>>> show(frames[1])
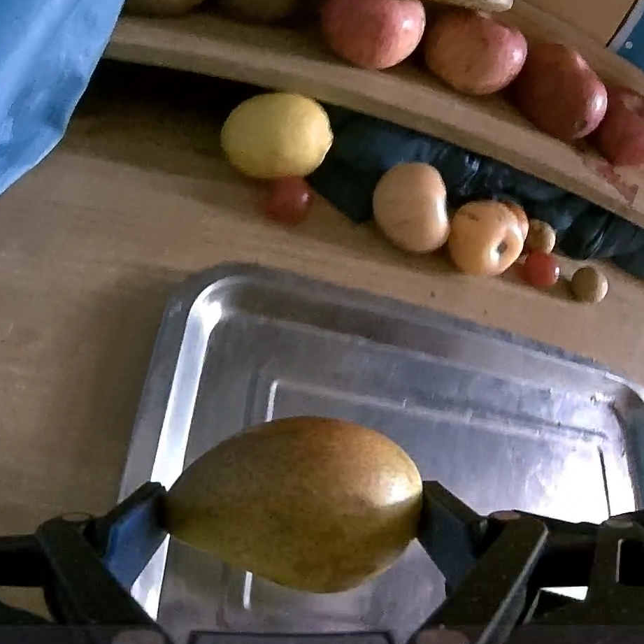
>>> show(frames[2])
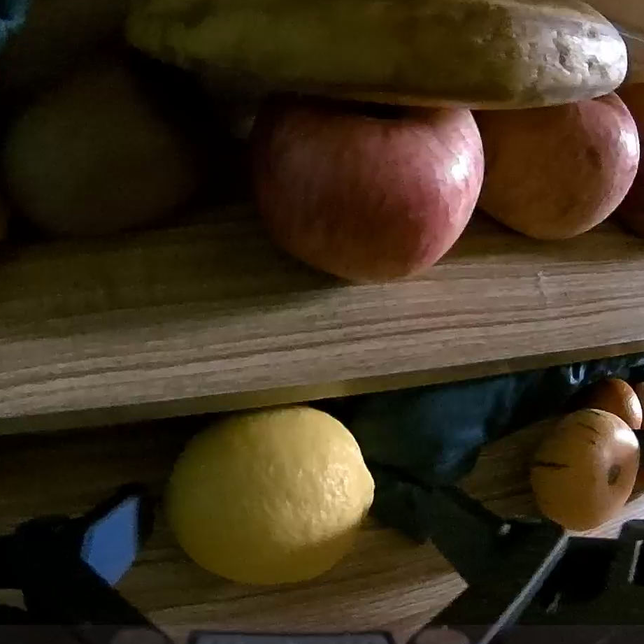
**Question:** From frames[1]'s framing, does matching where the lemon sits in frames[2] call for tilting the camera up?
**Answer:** Yes.

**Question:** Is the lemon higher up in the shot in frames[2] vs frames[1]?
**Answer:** No.

